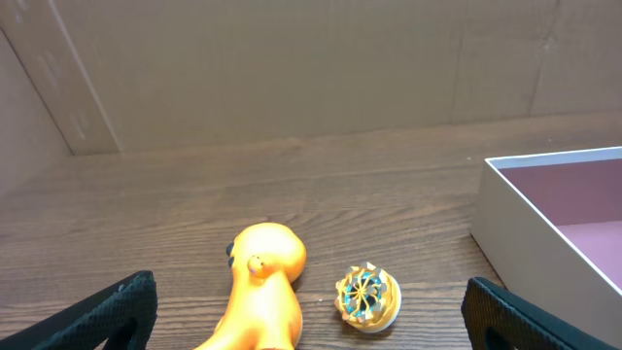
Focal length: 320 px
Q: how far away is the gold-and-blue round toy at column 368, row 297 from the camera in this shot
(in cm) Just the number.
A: 24.7
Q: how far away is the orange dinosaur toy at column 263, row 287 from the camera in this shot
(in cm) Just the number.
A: 22.5
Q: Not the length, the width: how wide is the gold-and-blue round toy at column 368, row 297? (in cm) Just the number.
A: 5.0
